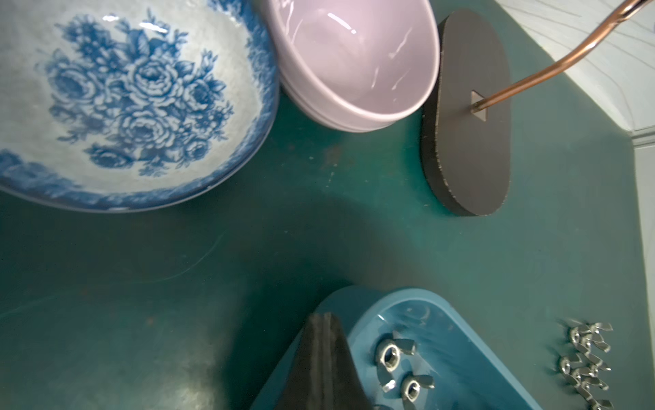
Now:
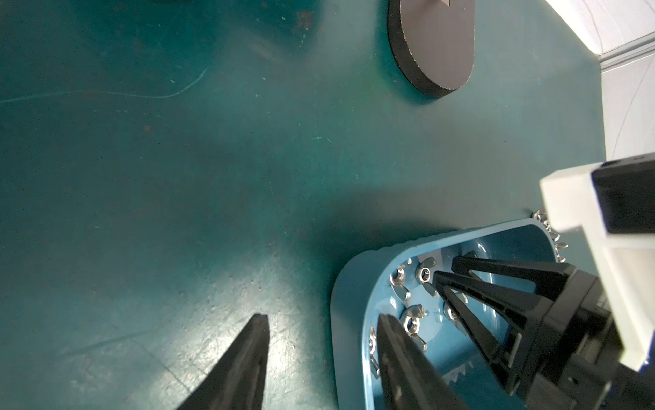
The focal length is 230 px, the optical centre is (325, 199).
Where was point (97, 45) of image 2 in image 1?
[104, 230]
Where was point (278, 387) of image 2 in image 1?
out of view
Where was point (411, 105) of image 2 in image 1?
[441, 228]
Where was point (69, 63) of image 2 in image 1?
[70, 258]
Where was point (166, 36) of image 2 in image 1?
[182, 204]
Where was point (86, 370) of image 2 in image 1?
out of view
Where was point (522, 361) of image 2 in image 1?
out of view
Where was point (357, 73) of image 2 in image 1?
[386, 205]
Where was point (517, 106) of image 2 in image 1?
[551, 206]
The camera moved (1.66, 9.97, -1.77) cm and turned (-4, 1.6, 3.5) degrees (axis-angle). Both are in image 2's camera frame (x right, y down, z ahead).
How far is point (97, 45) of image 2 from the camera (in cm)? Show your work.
Same point in image 1: (104, 230)
Lens distortion: small, but non-square pixels can throw off triangulation
Estimated depth: about 13.6 cm
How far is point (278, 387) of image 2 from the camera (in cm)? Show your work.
Same point in image 1: out of view, so can't triangulate
Estimated depth: about 16.4 cm
